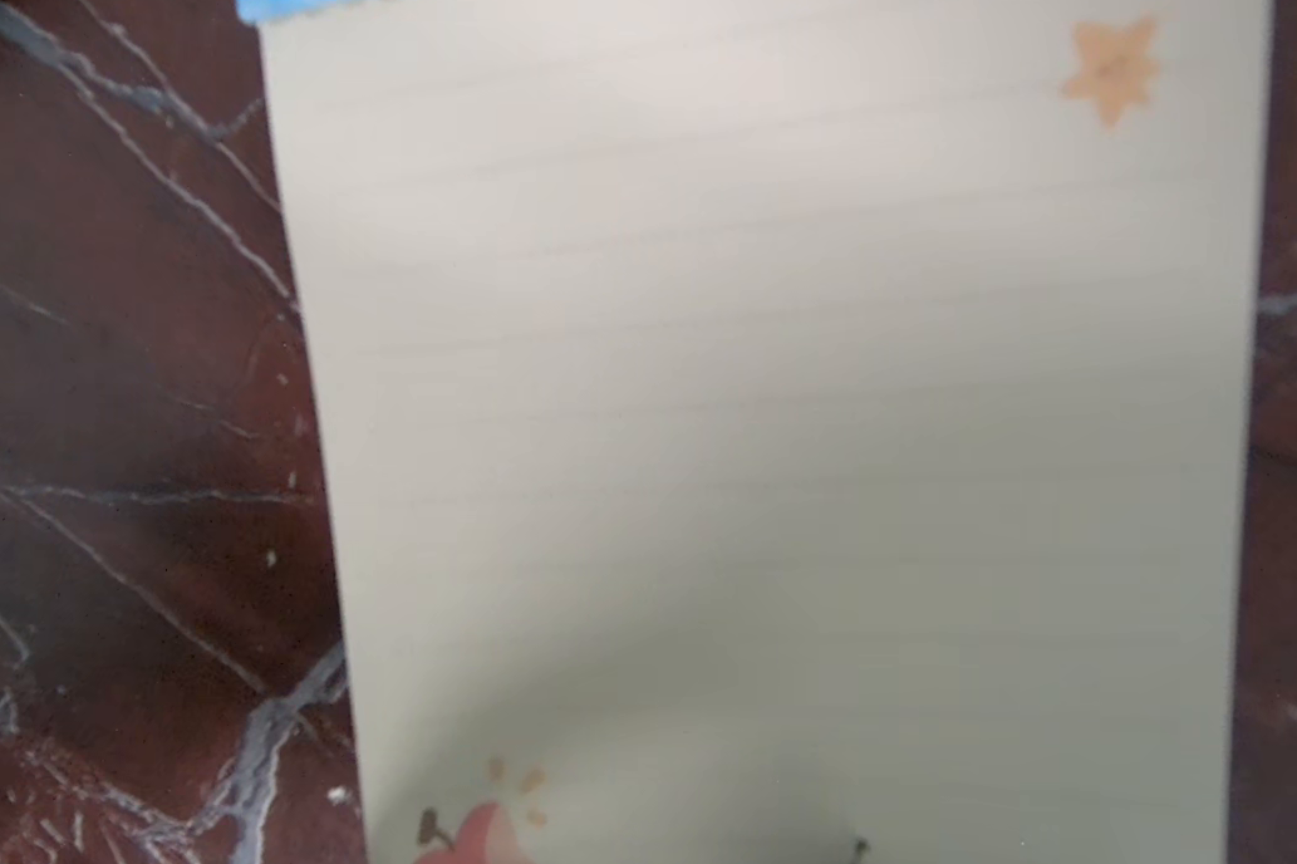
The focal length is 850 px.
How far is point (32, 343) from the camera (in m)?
0.128
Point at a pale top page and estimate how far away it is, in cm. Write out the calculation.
Pixel: (772, 210)
Edge pixels: (316, 398), (1243, 411)
Span in pixels = sqrt((1243 - 316)**2 + (411 - 398)**2) = 927 px
Physical span ~ 9.9 cm
Depth = focal length * physical span / span in pixels = 850 * 9.9 / 927 = 9.1 cm
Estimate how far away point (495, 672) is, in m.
0.102
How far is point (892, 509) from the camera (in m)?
0.087
